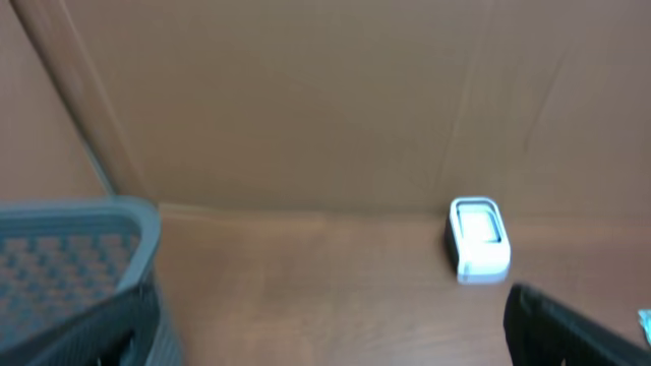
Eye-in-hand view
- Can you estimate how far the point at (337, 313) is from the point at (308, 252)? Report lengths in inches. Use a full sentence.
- The straight-line distance between the point at (308, 252) and the point at (337, 313) is 5.8 inches.
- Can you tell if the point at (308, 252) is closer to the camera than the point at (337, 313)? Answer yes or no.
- No.
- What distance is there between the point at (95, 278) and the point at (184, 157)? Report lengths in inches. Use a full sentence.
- The distance from the point at (95, 278) to the point at (184, 157) is 12.9 inches.
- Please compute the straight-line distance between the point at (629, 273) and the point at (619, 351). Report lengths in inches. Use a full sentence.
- The estimated distance from the point at (619, 351) to the point at (629, 273) is 30.5 inches.
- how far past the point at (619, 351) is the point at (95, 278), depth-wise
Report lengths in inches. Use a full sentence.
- In this image, the point at (95, 278) is behind the point at (619, 351) by roughly 13.4 inches.
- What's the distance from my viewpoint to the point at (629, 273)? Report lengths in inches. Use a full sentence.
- The estimated depth of the point at (629, 273) from the camera is 24.4 inches.
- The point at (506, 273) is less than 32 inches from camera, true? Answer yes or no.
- Yes.
